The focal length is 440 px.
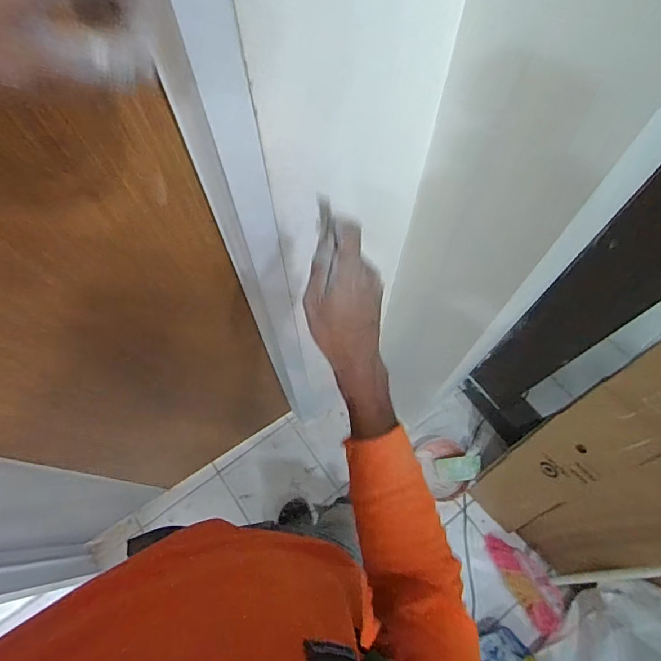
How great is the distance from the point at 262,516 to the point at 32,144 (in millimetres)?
1281

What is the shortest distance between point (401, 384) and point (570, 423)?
420mm

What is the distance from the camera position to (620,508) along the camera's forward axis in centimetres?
102.7

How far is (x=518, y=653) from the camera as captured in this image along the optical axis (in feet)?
4.065

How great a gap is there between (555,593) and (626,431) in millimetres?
640

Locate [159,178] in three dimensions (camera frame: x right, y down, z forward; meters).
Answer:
(-0.184, -0.164, 0.468)

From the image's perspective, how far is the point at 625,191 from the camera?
66.8 cm

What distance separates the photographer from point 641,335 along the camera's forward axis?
2.665ft

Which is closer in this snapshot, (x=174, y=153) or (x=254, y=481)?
(x=174, y=153)

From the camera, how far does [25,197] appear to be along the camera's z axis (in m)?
0.401

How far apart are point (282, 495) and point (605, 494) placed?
0.909 m

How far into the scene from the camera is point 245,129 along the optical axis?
1.329 ft

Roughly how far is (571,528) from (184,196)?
51.37 inches

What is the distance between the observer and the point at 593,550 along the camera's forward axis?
1.188 metres

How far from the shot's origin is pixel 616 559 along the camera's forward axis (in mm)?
1127

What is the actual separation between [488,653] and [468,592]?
0.511ft

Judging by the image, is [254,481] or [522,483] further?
[254,481]

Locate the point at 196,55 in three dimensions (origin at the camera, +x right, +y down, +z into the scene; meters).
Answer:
(-0.101, -0.207, 0.328)

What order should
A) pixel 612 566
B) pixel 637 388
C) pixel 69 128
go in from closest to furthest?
1. pixel 69 128
2. pixel 637 388
3. pixel 612 566

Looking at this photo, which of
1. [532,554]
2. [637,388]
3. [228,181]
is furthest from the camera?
[532,554]

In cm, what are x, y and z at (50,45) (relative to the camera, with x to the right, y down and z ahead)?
(-11.0, -11.2, 17.0)

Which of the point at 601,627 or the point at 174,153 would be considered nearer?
the point at 174,153

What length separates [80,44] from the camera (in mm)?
181
